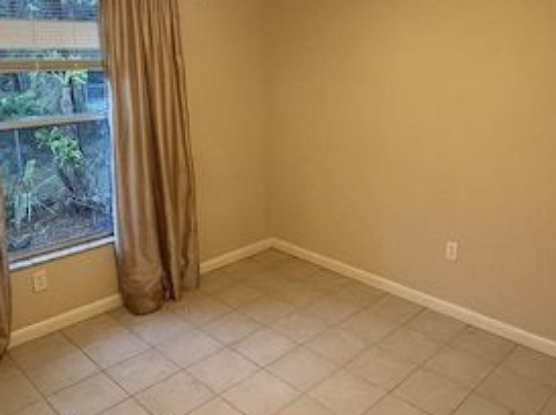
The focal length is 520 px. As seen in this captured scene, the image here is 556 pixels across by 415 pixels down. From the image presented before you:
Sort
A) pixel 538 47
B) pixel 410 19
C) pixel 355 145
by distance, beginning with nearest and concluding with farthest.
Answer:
pixel 538 47 → pixel 410 19 → pixel 355 145

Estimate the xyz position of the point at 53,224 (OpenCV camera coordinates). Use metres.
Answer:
(-1.36, 0.08, 3.30)

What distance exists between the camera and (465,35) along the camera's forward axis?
273 cm

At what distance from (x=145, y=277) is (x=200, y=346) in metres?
0.62

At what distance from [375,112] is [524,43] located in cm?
103

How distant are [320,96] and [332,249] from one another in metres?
1.13

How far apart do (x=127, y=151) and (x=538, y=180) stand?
233 centimetres

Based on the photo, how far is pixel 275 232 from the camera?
171 inches

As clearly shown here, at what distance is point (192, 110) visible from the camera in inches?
142

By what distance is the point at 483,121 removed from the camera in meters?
2.80

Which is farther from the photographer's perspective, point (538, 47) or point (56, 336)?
point (56, 336)

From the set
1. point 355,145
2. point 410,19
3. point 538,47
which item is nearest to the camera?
point 538,47

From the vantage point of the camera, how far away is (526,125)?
2.63m

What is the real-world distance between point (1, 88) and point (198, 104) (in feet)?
4.02

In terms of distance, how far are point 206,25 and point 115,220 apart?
1.44m

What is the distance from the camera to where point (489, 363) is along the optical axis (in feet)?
9.22

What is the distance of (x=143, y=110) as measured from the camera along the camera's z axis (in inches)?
125

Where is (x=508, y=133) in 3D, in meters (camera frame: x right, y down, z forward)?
(1.24, -0.41, 2.71)

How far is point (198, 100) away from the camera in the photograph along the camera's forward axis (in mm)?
3621

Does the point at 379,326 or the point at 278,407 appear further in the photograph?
the point at 379,326

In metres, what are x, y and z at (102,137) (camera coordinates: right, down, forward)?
(-1.08, -0.46, 3.29)

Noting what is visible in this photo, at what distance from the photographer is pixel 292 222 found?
4.17 m

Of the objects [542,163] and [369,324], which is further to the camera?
[369,324]
